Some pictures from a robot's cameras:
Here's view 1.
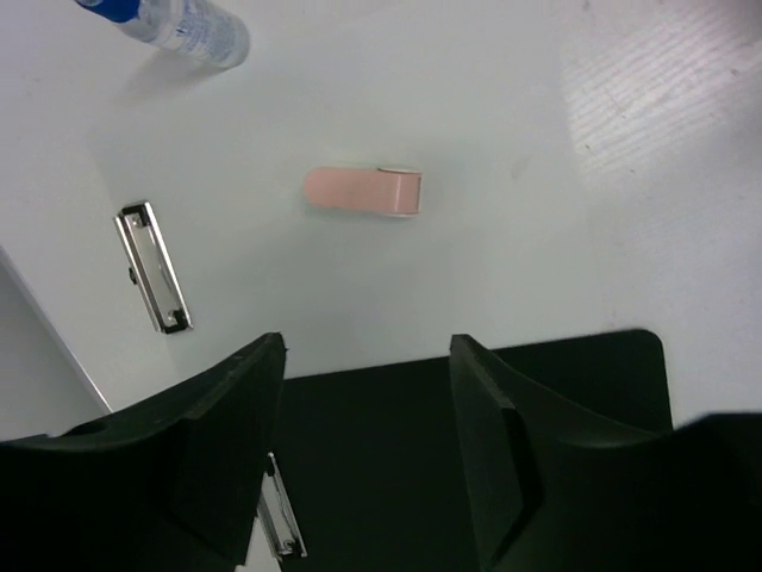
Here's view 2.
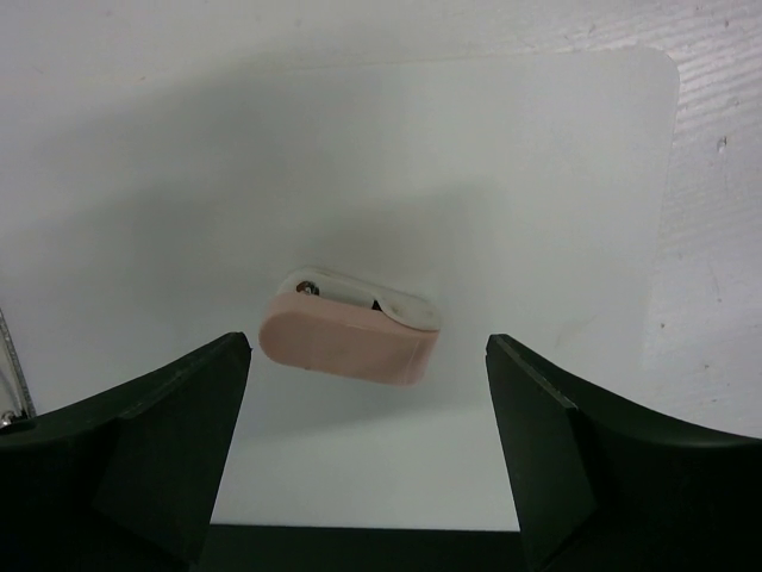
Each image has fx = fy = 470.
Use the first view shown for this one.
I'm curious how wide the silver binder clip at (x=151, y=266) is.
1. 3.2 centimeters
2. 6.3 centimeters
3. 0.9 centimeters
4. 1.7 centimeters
1.
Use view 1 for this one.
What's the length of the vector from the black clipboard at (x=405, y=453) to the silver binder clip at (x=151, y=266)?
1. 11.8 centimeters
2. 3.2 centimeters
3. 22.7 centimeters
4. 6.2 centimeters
3.
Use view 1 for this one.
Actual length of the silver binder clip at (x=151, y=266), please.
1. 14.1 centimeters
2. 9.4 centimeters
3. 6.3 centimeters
2.
